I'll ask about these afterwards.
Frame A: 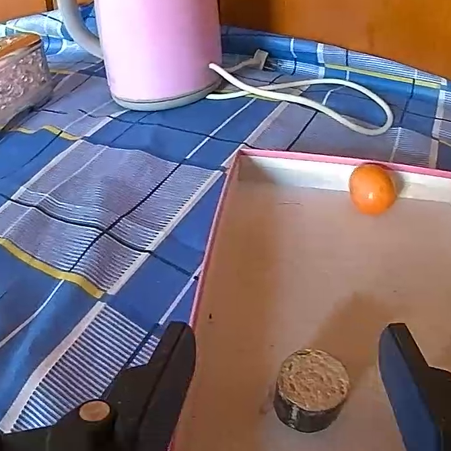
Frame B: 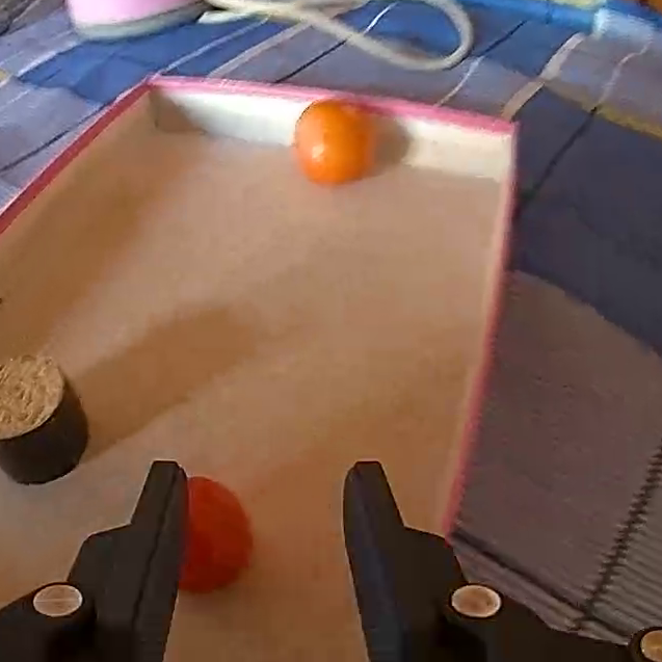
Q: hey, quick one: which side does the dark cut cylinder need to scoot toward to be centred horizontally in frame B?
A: right
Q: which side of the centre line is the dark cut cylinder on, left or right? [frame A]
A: right
